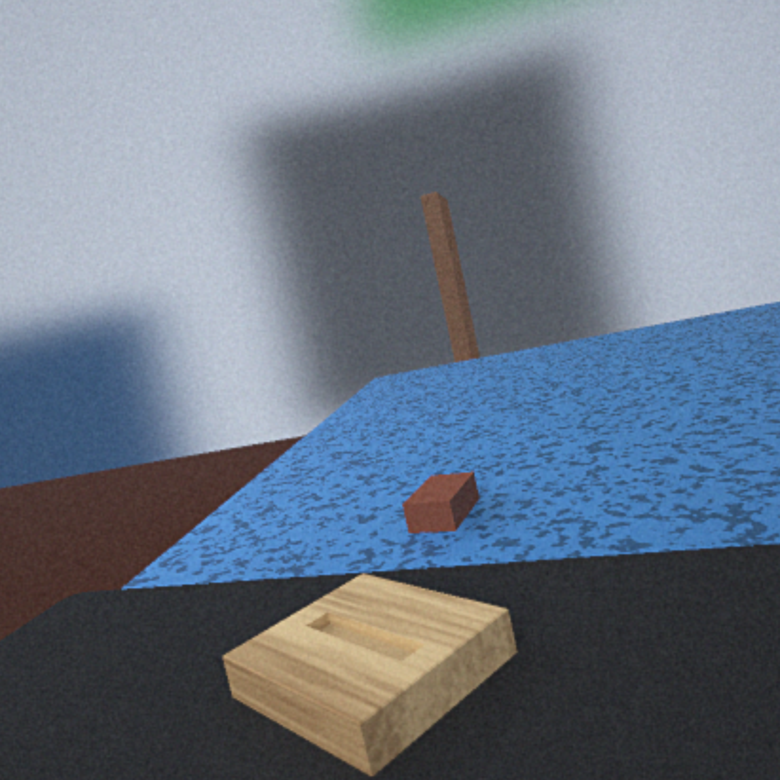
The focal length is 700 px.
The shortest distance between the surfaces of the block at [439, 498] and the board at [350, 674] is 3.0 in.
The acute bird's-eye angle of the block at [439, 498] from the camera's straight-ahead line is 25 deg.
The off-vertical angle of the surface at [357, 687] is 90 deg.
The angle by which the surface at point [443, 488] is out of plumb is 89 deg.
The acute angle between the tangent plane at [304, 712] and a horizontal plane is 90 deg.
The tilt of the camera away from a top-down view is 82 deg.
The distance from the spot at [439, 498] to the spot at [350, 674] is 6.0 in.
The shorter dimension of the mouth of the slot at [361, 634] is 0.4 in.
